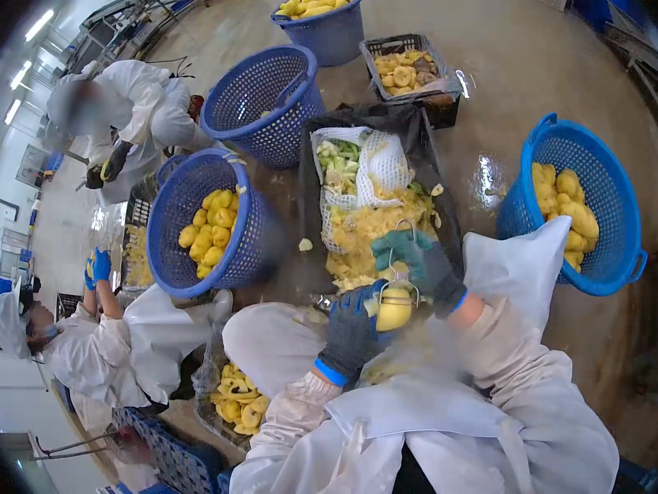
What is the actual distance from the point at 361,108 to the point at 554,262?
0.582 meters

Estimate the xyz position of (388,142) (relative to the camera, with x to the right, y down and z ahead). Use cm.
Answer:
(15.5, -27.7, 61.7)

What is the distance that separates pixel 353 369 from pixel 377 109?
602mm

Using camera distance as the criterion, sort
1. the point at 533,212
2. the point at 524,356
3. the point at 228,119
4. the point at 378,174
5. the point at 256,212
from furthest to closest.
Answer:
1. the point at 228,119
2. the point at 256,212
3. the point at 378,174
4. the point at 533,212
5. the point at 524,356

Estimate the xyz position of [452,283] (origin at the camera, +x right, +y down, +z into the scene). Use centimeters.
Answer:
(16.3, 4.8, 30.5)

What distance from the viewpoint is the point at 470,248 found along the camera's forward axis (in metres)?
0.468

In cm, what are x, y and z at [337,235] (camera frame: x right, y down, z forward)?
(2.4, -3.1, 70.1)

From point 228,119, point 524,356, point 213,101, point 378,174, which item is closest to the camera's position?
point 524,356

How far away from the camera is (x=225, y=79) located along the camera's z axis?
0.772m

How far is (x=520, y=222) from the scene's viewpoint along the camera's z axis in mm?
497

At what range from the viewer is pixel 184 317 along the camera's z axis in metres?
0.682

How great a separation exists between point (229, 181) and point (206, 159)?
129mm

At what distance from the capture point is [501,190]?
0.706 m

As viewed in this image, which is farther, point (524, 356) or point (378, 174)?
point (378, 174)

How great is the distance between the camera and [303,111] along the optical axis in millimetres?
722

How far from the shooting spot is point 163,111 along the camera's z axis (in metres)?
0.649

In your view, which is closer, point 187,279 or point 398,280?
point 398,280

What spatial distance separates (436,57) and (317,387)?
105.9cm

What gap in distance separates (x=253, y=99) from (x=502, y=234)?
1083mm

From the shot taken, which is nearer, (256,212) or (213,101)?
(256,212)

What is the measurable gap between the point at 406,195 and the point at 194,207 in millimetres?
746

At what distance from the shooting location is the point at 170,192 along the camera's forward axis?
0.752 meters

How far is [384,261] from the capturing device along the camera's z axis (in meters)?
0.354
